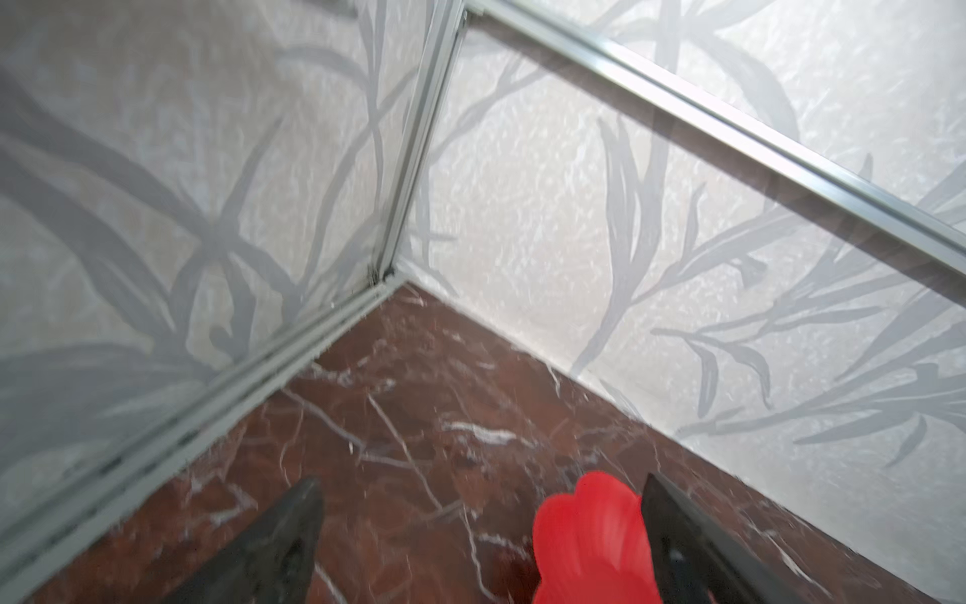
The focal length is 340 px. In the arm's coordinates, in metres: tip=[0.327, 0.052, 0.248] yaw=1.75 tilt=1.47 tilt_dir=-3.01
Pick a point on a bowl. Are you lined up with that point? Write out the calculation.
Bowl: at (589, 539)
Going straight down, the gripper lands: below the picture
Error right in the picture ≈ 0.226 m
Error up in the picture ≈ 0.118 m
Picture right, in the arm's axes = (cos(yaw), sin(yaw)) = (cos(1.75), sin(1.75)) = (-0.178, 0.984)
Picture up, in the arm's axes = (-sin(yaw), cos(yaw)) = (-0.984, -0.178)
Move = error right × picture right + error up × picture up = 0.226 × (-0.178, 0.984) + 0.118 × (-0.984, -0.178) = (-0.156, 0.201) m
Goal = tip + move = (0.327, 0.052) + (-0.156, 0.201) = (0.171, 0.253) m
Distance to move = √((-0.156)² + 0.201²) = 0.254 m
Lined up (within 0.02 m)? 0.254 ≥ 0.02, so no
